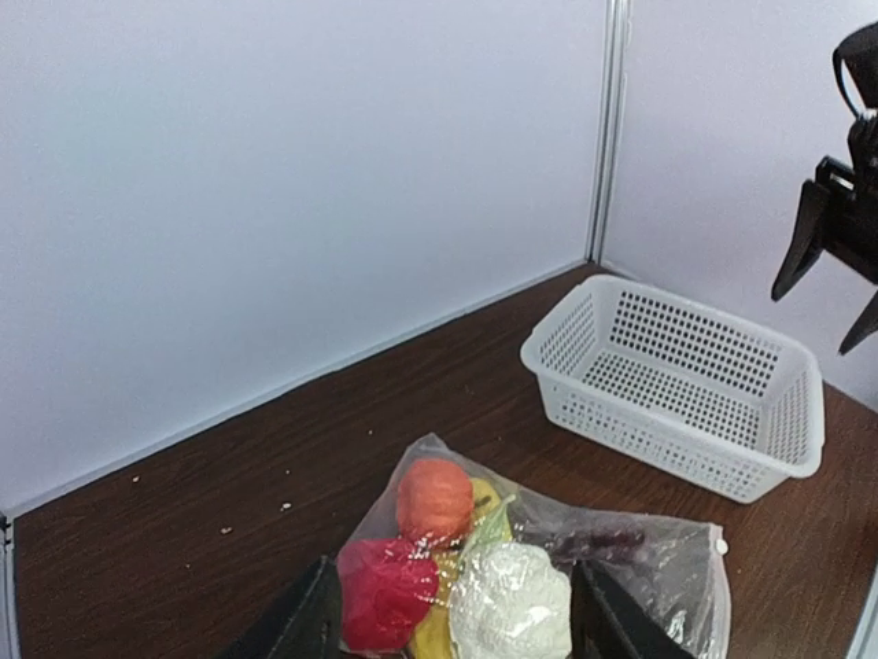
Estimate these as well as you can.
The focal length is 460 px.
Any idea how far the food at pixel column 434, row 497 is from the cauliflower at pixel column 511, row 597? Answer: roughly 0.107 m
So how far away from us is the food at pixel column 434, row 497 in this picture? Answer: roughly 0.353 m
Determine the physical width of the food at pixel column 434, row 497. Answer: roughly 0.062 m
